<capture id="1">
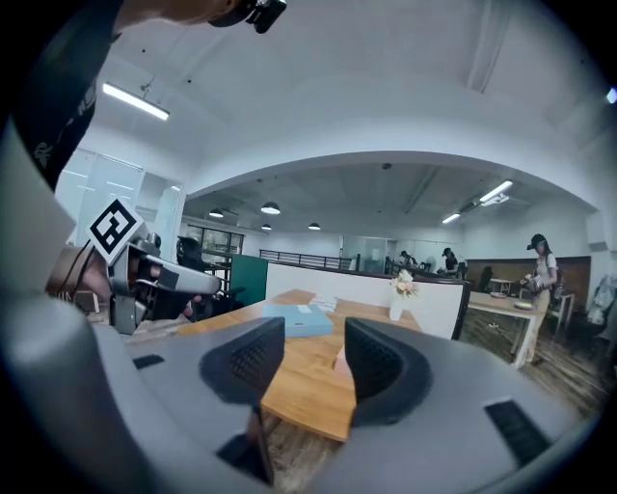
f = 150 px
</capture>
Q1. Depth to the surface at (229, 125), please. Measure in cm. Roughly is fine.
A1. 216cm.

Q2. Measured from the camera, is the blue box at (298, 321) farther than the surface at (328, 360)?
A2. Yes.

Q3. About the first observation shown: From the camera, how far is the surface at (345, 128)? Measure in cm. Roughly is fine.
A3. 134cm.

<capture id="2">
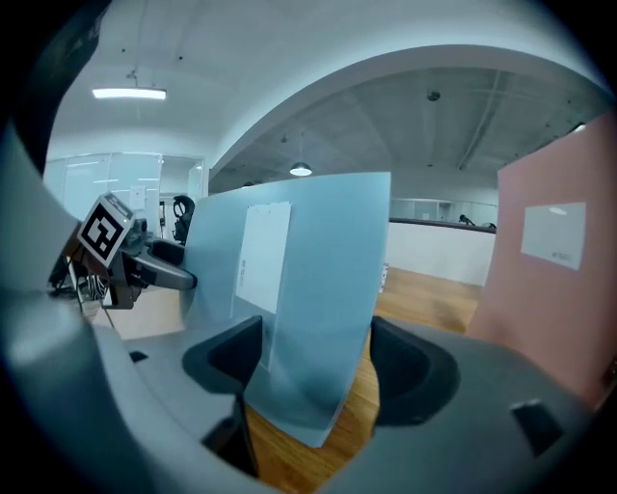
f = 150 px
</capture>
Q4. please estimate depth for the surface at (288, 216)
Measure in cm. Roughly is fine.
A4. 10cm.

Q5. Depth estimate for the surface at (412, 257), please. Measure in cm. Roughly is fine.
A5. 59cm.

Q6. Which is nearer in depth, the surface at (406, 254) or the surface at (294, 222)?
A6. The surface at (294, 222).

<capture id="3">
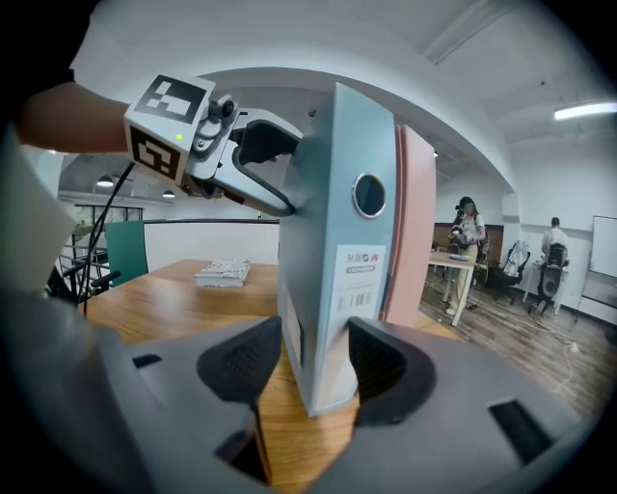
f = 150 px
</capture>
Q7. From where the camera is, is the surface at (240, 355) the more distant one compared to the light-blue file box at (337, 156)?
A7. No.

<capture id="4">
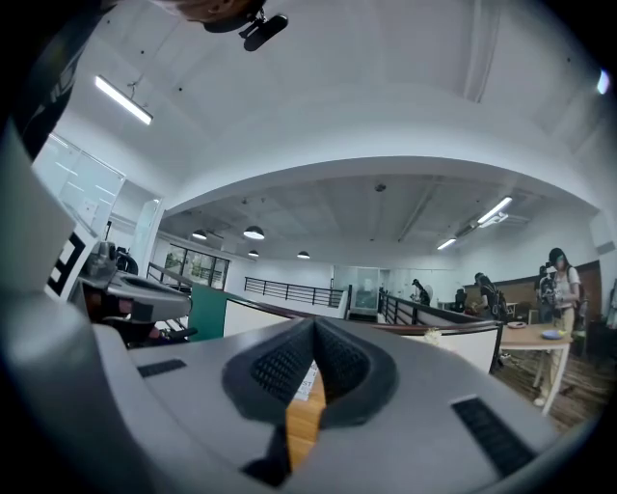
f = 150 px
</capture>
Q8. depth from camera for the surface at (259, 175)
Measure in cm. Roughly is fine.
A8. 133cm.

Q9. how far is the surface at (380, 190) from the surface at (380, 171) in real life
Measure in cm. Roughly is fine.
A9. 141cm.

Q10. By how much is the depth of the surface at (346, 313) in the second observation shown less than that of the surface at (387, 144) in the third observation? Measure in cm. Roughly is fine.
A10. 2cm.

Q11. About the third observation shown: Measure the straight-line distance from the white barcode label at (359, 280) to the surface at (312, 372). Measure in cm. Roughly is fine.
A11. 10cm.

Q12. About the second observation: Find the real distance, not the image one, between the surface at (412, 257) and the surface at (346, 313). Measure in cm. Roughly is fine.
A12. 67cm.

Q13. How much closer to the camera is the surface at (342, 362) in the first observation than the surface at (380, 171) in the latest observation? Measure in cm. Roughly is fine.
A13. 72cm.

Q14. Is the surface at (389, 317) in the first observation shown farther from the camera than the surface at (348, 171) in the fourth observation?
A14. No.

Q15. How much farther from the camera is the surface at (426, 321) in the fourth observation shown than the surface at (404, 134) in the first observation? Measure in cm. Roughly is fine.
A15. 42cm.

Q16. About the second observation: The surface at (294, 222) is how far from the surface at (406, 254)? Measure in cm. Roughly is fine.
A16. 68cm.

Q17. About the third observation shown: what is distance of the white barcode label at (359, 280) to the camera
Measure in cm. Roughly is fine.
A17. 10cm.

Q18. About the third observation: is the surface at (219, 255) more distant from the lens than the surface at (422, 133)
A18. No.

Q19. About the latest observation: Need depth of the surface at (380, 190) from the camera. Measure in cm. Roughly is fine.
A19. 232cm.

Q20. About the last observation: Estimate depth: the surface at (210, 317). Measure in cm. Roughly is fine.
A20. 100cm.

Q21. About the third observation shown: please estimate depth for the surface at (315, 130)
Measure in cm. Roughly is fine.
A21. 11cm.

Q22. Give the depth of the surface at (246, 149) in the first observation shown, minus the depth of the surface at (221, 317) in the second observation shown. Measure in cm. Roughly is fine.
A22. 183cm.

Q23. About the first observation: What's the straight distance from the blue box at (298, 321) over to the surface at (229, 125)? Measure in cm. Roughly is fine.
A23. 356cm.

